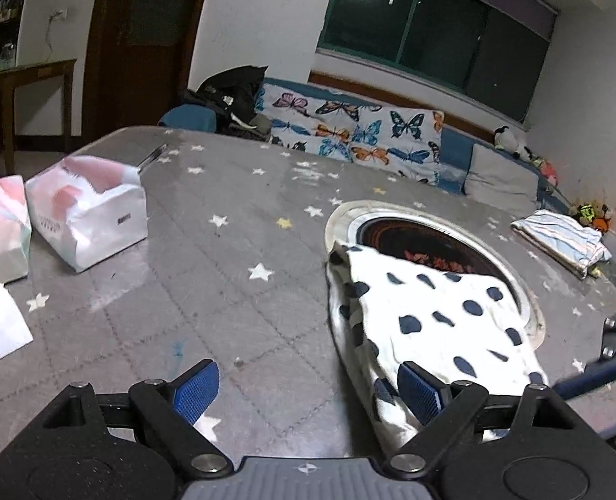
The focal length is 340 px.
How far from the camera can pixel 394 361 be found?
0.20 meters

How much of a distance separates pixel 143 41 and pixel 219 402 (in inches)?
99.62

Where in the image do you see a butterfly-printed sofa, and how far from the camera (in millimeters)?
(351, 131), 1890 millimeters

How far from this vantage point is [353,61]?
2320 mm

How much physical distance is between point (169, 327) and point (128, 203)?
12.4 cm

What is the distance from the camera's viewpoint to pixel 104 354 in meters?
0.19

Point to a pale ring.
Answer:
[445,227]

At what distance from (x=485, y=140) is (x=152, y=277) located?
2.59 metres

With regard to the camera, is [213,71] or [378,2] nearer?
[213,71]

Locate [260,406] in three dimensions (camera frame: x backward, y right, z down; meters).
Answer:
(-0.194, -0.030, 0.096)

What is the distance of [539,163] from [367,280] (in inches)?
103.22

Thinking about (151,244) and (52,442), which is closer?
(52,442)

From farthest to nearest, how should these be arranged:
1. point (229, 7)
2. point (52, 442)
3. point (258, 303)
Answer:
point (229, 7)
point (258, 303)
point (52, 442)

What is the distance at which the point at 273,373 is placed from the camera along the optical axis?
8.60 inches

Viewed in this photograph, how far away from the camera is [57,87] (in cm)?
181.1

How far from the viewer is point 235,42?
183.5 centimetres

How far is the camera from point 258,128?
1.60 meters

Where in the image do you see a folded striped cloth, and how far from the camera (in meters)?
(562,241), 0.581 meters

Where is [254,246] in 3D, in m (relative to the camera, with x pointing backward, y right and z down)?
(-0.345, -0.054, -0.004)

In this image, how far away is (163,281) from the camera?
0.883 feet

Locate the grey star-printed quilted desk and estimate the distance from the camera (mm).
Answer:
(224,255), 320 mm
